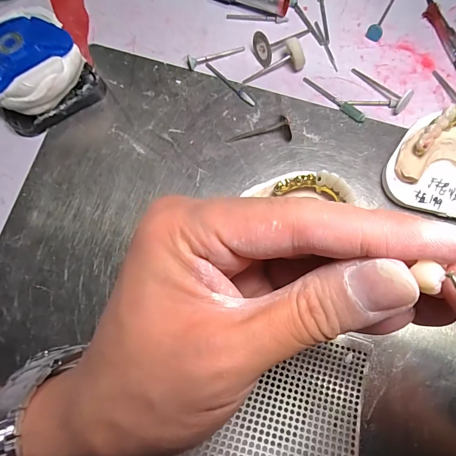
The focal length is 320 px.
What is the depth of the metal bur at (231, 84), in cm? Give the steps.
Edge pixels: (206, 62), (254, 105)
Real size: about 4.6 cm
Size in pixels = sqrt((254 - 206)^2 + (105 - 62)^2) = 64 px
Distance = focal length * real size / size in pixels = 320 * 4.6 / 64 = 23.0 cm
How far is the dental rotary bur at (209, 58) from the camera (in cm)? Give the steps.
Edge pixels: (186, 59), (244, 49)
Real size: about 4.3 cm
Size in pixels = sqrt((244 - 186)^2 + (59 - 49)^2) = 59 px
Distance = focal length * real size / size in pixels = 320 * 4.3 / 59 = 23.3 cm
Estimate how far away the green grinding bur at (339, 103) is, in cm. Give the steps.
Edge pixels: (304, 77), (364, 121)
Real size: about 5.3 cm
Size in pixels = sqrt((364 - 304)^2 + (121 - 77)^2) = 74 px
Distance = focal length * real size / size in pixels = 320 * 5.3 / 74 = 22.9 cm
